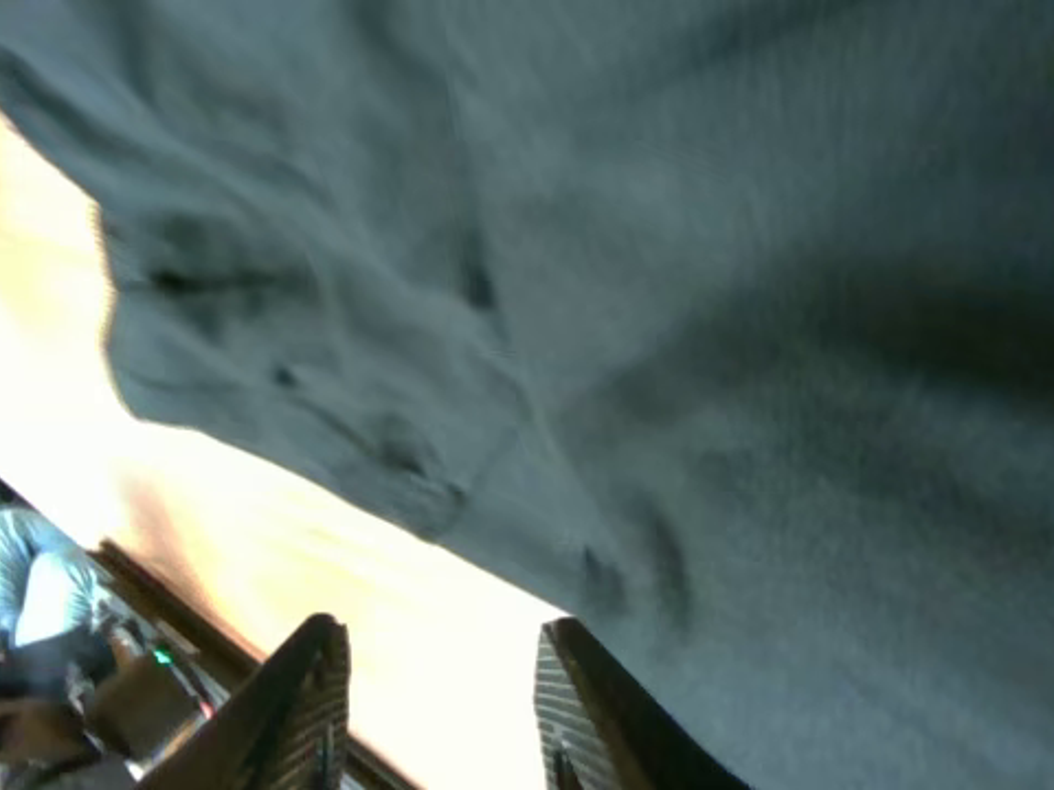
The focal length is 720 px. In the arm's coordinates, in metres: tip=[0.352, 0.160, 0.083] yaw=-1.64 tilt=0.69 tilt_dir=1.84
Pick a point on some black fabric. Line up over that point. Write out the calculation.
Black fabric: at (653, 277)
Spot straight below the gripper: (706, 352)
Offset right in the picture ≈ -0.014 m
Offset up in the picture ≈ 0.014 m
Picture right, in the arm's axes = (cos(yaw), sin(yaw)) = (cos(-1.64), sin(-1.64)) = (-0.069, -0.998)
Picture up, in the arm's axes = (-sin(yaw), cos(yaw)) = (0.998, -0.069)
Move = offset right · picture right + offset up · picture up = -0.014 · (-0.069, -0.998) + 0.014 · (0.998, -0.069) = (0.015, 0.013) m
New position = tip + move = (0.352, 0.160) + (0.015, 0.013) = (0.367, 0.173) m
Distance to move = √(0.015² + 0.013²) = 0.01985 m
Lined up to begin with (within 0.02 m)? 0.01985 < 0.02, so yes
